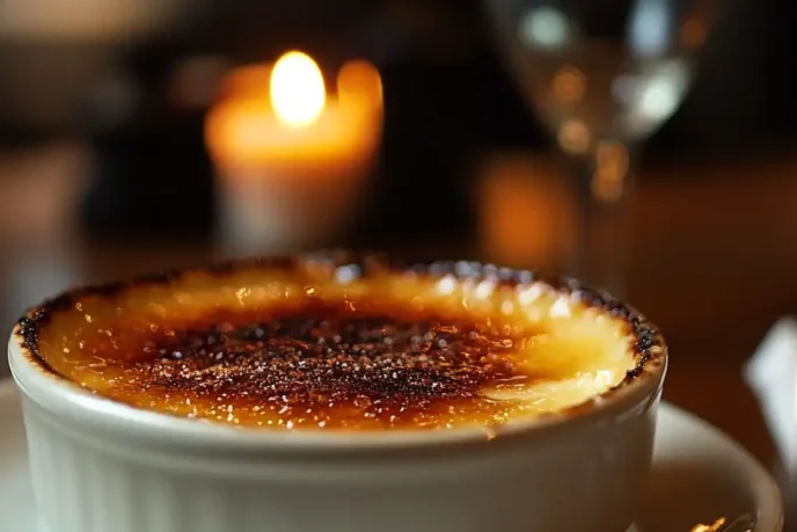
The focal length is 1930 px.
**Question:** Which is closer: the candle holder @ [291, 153], the white ramekin?
**Answer:** white ramekin

**Question:** Estimate the distance between the camera and pixel [116, 168]. [centimeters] Digits only.
**Answer:** 68.6

**Question:** From where this photo was taken, how far away is pixel [412, 131]? [centimeters] Digits only.
**Answer:** 67.8

**Question:** Depth to pixel [596, 107], please. [centimeters] Digits only.
**Answer:** 55.9

